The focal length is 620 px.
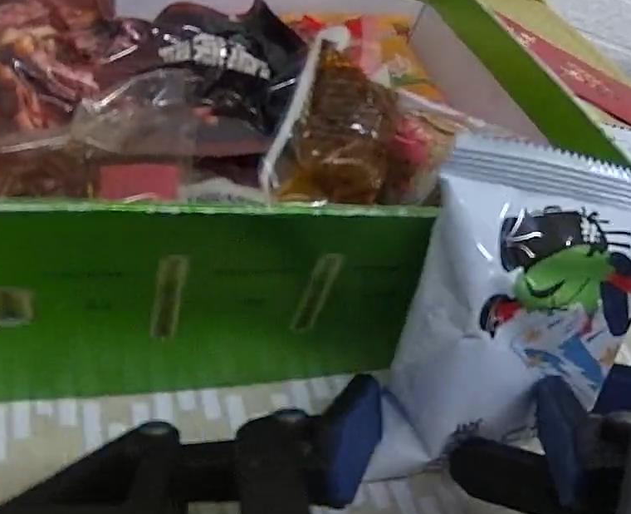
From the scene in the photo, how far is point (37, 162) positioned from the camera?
139mm

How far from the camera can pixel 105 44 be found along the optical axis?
7.74 inches

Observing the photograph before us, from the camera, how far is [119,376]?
0.16m

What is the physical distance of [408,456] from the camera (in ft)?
0.47

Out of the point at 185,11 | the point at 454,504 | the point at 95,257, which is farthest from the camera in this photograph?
the point at 185,11

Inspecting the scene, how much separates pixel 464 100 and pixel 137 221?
0.23m

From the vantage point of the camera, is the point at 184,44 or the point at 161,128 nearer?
the point at 161,128

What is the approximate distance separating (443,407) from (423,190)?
0.271 feet

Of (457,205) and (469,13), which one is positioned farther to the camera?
(469,13)

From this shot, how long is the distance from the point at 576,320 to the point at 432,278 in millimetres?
37

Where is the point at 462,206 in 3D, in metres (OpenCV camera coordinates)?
(0.030, -0.010, 0.125)

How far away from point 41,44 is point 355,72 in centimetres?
10.7

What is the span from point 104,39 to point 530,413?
179mm

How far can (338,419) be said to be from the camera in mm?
111

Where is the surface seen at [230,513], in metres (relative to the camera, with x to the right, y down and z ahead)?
(-0.024, 0.064, 0.147)

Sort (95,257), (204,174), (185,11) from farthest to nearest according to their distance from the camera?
(185,11), (204,174), (95,257)

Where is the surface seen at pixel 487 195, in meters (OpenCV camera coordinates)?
(0.036, -0.013, 0.126)

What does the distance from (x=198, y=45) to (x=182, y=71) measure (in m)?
0.01

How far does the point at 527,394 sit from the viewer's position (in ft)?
0.46

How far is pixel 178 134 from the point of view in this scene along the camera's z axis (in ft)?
0.57

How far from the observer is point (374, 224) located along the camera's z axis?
141 mm

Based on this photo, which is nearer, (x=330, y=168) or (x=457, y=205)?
(x=457, y=205)

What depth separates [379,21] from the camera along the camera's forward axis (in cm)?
32.8
